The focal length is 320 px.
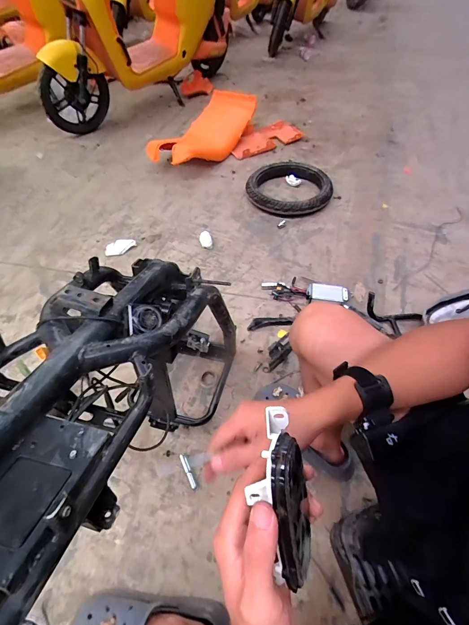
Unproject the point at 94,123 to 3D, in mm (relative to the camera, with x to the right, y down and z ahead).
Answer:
(-844, -1141, 1905)

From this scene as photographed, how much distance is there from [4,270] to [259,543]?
134.3 centimetres

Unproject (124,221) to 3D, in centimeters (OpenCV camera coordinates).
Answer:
(-47.3, -39.0, 135.8)

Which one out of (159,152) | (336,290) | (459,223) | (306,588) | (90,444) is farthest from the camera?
(159,152)

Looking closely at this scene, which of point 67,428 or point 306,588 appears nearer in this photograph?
point 67,428

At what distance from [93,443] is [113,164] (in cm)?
170.0

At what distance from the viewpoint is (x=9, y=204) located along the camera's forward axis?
144.0 cm

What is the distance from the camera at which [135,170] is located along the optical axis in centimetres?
162.2

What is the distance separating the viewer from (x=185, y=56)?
81.16 inches

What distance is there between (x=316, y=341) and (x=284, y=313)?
58.5cm

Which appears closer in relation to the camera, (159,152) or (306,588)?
(306,588)

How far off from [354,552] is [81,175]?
1791mm

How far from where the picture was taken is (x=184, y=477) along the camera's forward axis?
2.424ft

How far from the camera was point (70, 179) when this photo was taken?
5.119ft

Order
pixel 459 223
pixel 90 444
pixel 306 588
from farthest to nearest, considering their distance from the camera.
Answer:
pixel 459 223, pixel 306 588, pixel 90 444

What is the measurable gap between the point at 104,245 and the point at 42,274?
241 millimetres

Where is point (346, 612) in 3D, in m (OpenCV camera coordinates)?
(0.209, 0.559, 0.590)

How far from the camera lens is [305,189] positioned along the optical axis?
1.488 meters

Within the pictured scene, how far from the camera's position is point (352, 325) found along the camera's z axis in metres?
0.426

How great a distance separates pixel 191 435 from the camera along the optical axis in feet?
2.575

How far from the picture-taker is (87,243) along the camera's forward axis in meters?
1.268

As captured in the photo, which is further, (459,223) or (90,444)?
(459,223)

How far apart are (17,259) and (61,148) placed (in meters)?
0.917
